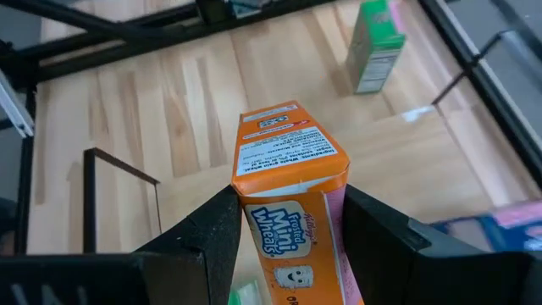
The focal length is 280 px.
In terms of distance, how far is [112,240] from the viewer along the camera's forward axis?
39.7 cm

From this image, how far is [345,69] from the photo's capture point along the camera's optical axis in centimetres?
46.5

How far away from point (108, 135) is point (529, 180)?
629 millimetres

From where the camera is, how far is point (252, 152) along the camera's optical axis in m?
0.112

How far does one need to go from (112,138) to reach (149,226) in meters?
0.165

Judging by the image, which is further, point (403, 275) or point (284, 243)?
point (284, 243)

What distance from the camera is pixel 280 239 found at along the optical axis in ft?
0.325

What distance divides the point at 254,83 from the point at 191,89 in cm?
10.8

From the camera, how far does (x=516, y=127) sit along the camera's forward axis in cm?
39.0

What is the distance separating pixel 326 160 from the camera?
0.091 metres

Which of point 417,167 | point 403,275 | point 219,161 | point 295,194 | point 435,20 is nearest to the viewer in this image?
point 403,275

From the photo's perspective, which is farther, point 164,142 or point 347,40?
point 347,40

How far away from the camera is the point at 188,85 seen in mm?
481

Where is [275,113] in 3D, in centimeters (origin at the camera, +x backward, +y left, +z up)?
(-15.3, -0.4, 2.1)

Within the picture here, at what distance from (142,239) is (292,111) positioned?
0.344 metres

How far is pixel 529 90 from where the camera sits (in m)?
0.415

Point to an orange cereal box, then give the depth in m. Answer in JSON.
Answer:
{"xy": [292, 191], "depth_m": 0.091}

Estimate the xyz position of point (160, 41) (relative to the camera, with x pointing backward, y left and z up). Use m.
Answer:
(-0.505, 0.197, 0.199)
